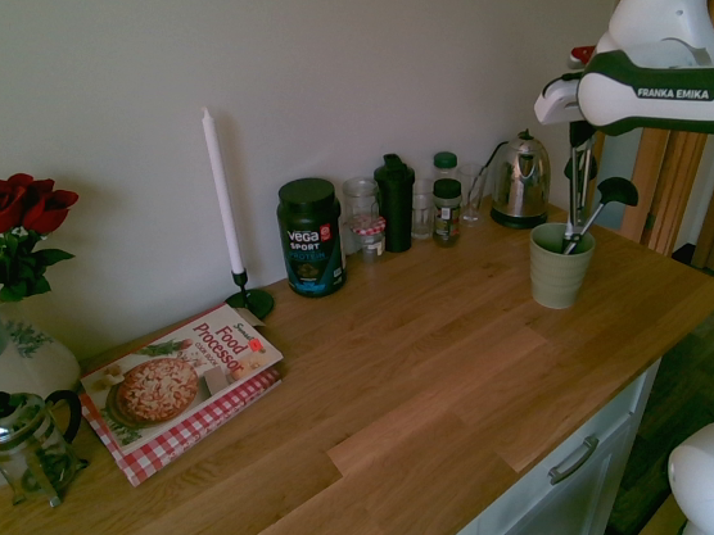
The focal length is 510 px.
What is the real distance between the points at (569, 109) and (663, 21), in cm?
19.5
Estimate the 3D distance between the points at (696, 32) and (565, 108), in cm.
21.3
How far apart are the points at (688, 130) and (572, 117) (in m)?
0.296
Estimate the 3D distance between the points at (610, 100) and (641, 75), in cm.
4.4
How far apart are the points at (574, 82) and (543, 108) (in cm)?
5.8
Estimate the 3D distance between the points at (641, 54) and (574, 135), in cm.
29.1
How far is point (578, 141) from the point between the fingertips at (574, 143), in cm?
2.4
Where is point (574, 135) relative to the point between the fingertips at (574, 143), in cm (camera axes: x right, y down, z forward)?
-1.2, -0.8, -3.5
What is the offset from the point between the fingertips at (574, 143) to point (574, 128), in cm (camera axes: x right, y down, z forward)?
-1.4, -1.7, -4.2
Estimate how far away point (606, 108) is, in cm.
58.9
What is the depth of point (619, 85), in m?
0.567
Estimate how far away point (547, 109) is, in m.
0.771
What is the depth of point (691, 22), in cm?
58.5
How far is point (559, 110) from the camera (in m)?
0.778
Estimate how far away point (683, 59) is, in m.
0.582
